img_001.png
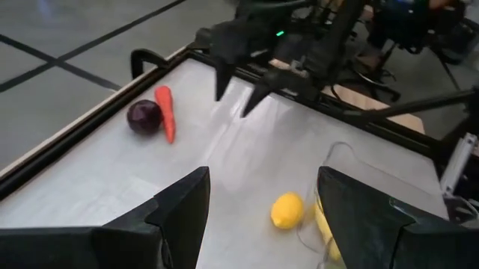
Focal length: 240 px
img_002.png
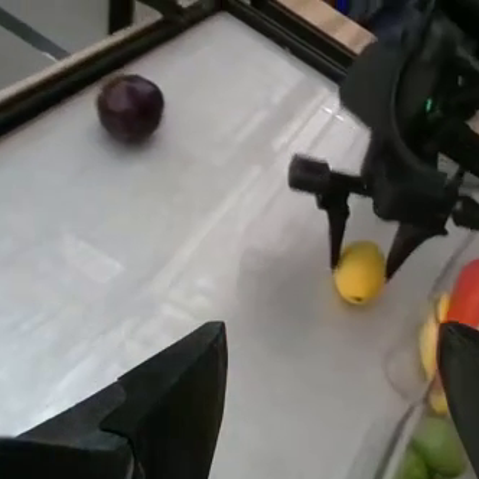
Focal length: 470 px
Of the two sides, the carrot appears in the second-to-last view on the left.
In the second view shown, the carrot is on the right.
